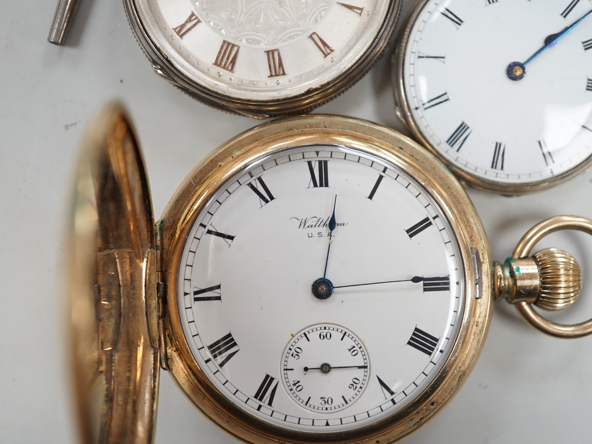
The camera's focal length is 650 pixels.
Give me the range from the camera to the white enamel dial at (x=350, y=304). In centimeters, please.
9.3
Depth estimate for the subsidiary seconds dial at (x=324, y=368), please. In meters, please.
0.092
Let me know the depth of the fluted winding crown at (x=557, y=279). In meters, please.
0.096
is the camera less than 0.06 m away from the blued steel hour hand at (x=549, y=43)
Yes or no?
No
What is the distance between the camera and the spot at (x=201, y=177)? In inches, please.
3.7
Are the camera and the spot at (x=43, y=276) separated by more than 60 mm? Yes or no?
Yes
